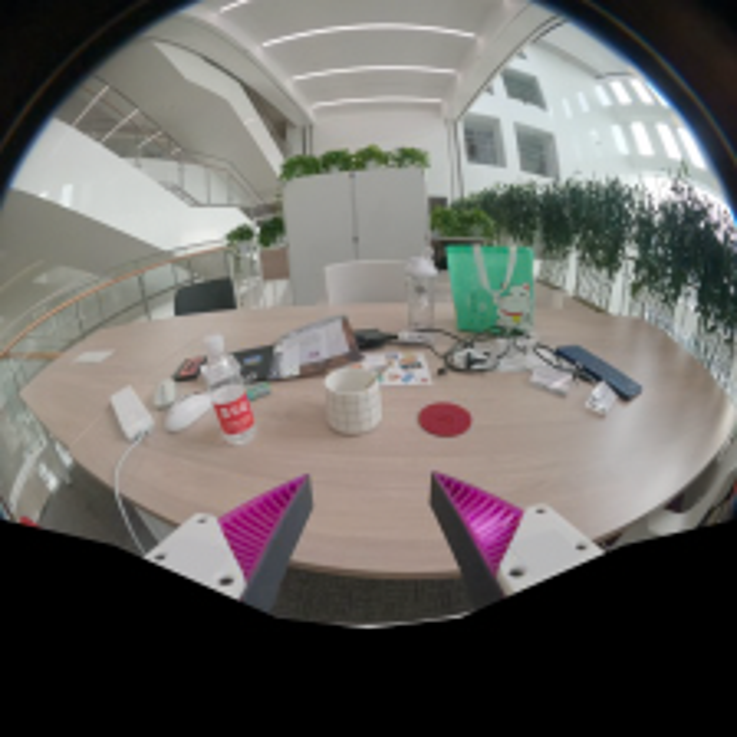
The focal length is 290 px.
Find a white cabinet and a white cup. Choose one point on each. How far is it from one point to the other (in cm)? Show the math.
White cabinet: at (356, 225), depth ≈ 273.2 cm
White cup: at (353, 399), depth ≈ 41.1 cm
Gap in the image plane ≈ 152.0 cm
Depth gap = 273.2 - 41.1 = 232.1 cm
Distance = √(gap in the image plane² + depth gap²) = √(152.0² + 232.1²) = 277.4 cm
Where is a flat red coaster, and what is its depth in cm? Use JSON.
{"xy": [445, 419], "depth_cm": 46.0}
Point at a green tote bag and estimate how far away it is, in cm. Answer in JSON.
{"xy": [478, 287], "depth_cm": 74.0}
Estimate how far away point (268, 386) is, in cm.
57.2
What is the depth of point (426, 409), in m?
0.487
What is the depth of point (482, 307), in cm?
76.0
